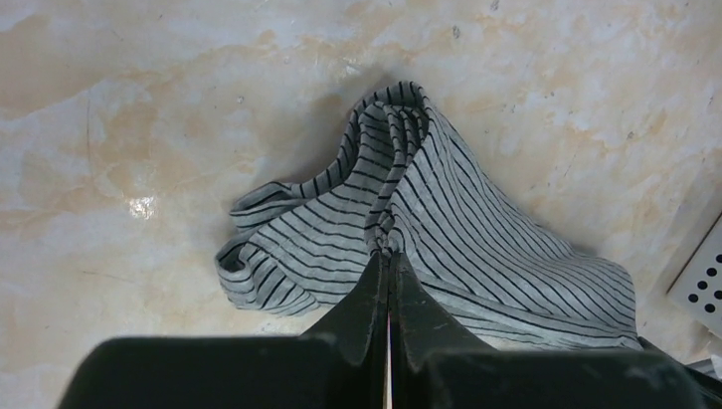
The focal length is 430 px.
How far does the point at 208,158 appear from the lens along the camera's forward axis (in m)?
0.179

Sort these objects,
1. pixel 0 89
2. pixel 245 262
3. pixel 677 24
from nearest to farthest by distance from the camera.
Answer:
1. pixel 0 89
2. pixel 245 262
3. pixel 677 24

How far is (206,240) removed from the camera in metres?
0.194

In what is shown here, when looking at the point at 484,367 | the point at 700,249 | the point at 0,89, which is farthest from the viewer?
the point at 700,249

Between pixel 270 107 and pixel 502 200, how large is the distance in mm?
142

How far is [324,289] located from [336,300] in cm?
1.1

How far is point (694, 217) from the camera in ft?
1.205

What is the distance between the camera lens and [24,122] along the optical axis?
0.493 feet

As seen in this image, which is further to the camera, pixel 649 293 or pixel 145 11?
pixel 649 293

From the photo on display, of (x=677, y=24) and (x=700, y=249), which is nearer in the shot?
(x=677, y=24)

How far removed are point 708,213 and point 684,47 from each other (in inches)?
7.59

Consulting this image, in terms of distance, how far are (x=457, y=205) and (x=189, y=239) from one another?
0.417 ft

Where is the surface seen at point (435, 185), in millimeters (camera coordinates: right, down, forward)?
(36, -9, 204)

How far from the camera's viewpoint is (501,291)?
0.785 ft

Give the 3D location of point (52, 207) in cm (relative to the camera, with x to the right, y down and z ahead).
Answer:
(-11.4, 0.1, 16.5)

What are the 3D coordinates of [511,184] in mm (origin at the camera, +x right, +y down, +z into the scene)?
(91, -12, 255)

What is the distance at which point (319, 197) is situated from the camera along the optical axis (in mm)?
190

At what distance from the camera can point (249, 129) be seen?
0.592 ft

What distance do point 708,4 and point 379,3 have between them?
0.231 m

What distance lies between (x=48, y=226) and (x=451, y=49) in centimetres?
18.2

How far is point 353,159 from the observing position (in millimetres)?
194

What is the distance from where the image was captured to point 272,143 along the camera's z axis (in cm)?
18.7

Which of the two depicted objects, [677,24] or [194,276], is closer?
[194,276]
